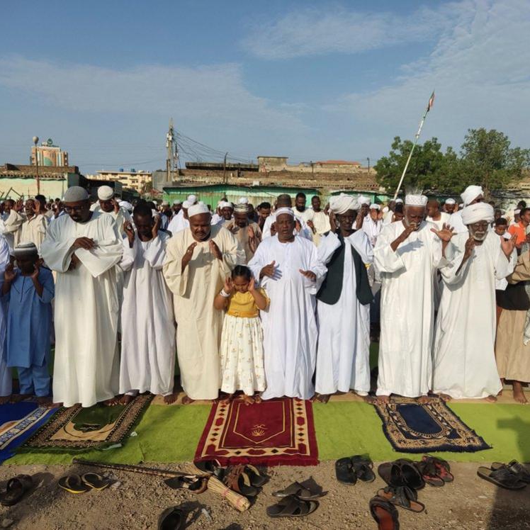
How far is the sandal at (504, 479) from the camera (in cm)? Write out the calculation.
Endpoints: (479, 466), (523, 488)
Actual size ≈ 36.5 cm
Size in the image = √((523 − 479)² + (488 − 466)²) = 49 px
Focal length ≈ 440 px
Distance = focal length × actual size ÷ size in the image = 440 × 36.5 ÷ 49 = 327.8 cm
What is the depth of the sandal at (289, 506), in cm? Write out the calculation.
Endpoints: (267, 507), (319, 506)
Actual size ≈ 34.8 cm
Size in the image = √((319 − 267)² + (507 − 506)²) = 52 px
Distance = focal length × actual size ÷ size in the image = 440 × 34.8 ÷ 52 = 294.5 cm
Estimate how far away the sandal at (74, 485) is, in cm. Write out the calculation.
Endpoints: (59, 485), (88, 485)
Actual size ≈ 20.9 cm
Size in the image = 88 − 59 = 29 px
Distance = focal length × actual size ÷ size in the image = 440 × 20.9 ÷ 29 = 317.1 cm
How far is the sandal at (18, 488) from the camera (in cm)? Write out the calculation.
Endpoints: (30, 475), (1, 504)
Actual size ≈ 29.2 cm
Size in the image = √((30 − 1)² + (504 − 475)²) = 41 px
Distance = focal length × actual size ÷ size in the image = 440 × 29.2 ÷ 41 = 313.4 cm
